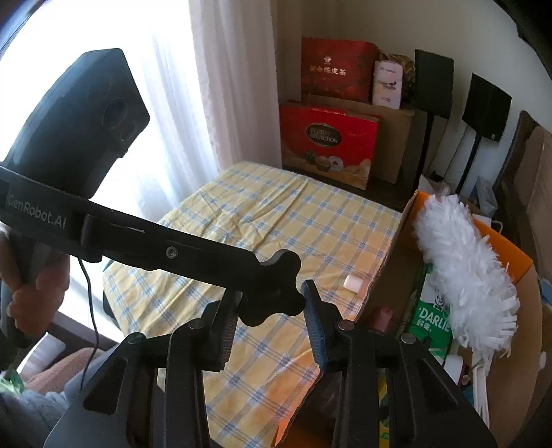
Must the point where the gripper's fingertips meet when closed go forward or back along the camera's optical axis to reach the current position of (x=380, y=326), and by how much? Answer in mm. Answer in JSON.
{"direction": "forward", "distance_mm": 42}

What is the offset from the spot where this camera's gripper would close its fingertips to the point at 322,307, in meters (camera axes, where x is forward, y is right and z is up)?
(-0.038, 0.023, 0.001)

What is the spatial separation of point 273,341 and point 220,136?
0.404 metres

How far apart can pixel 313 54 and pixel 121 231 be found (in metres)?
0.705

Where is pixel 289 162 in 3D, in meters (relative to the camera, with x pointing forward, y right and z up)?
(0.735, 0.068, 0.241)

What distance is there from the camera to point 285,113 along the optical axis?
60.5cm

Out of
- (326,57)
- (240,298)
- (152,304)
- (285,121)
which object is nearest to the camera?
(240,298)

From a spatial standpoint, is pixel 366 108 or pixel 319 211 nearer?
pixel 319 211

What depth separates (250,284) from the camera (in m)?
0.095

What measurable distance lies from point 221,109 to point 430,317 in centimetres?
48.6

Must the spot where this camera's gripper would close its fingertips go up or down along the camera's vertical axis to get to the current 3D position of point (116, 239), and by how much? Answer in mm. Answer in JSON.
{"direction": "up", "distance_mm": 33}

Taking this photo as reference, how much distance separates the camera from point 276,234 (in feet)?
1.010

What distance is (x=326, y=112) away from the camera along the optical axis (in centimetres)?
53.0

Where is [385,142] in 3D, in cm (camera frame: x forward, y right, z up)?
(56.3, 36.4, 27.4)

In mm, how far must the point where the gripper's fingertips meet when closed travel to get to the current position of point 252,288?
35

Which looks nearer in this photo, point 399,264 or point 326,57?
point 399,264

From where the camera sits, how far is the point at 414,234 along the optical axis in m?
0.218

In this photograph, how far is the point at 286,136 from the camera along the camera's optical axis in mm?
662

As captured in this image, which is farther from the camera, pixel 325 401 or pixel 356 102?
pixel 356 102

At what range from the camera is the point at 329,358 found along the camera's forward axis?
2.51 inches

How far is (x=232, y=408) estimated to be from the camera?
15.1 cm

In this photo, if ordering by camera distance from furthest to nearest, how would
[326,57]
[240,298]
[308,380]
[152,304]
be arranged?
[326,57] > [152,304] > [308,380] > [240,298]

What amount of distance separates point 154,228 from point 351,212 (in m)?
0.308

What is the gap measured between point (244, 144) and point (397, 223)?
1.379 ft

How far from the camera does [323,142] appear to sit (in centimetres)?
60.3

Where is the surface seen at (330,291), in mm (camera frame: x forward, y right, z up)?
(237, 71, -74)

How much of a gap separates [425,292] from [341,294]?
100 mm
